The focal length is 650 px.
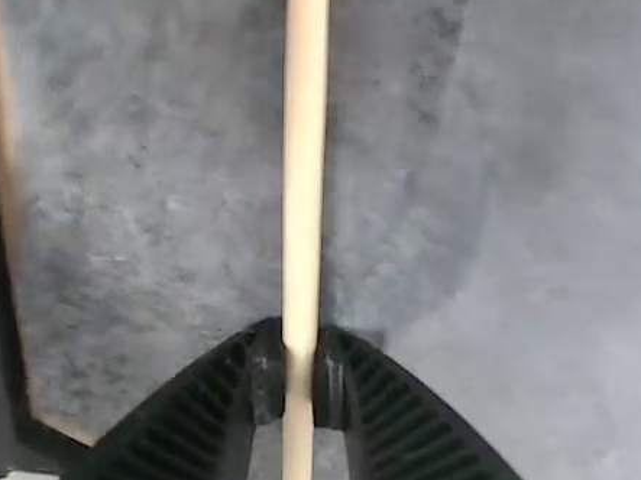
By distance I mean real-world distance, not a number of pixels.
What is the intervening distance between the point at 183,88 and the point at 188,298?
0.04m

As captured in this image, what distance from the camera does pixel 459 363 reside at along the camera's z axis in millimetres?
119

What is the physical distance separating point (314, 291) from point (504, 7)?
5.4cm

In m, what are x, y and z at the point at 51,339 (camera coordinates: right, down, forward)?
(-0.050, 0.018, 0.125)

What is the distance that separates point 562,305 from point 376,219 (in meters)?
0.04

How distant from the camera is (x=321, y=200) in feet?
0.35

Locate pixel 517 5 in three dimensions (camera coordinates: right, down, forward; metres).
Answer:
(0.027, -0.032, 0.088)

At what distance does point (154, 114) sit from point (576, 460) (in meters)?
0.10

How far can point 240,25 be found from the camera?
0.09 m

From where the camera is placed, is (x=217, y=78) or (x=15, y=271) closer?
(x=217, y=78)

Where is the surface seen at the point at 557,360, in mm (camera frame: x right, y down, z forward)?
(43, 22, 117)

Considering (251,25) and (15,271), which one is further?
(15,271)

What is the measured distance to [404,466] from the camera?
9.1cm

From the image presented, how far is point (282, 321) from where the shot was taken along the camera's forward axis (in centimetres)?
11.7

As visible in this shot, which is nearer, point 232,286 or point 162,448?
point 162,448

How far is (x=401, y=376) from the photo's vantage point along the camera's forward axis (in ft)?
0.35

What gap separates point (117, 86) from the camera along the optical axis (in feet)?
0.33

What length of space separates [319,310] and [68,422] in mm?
60

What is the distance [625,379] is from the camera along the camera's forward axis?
4.64 inches

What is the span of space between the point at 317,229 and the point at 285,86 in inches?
0.94

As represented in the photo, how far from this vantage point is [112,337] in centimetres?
12.3
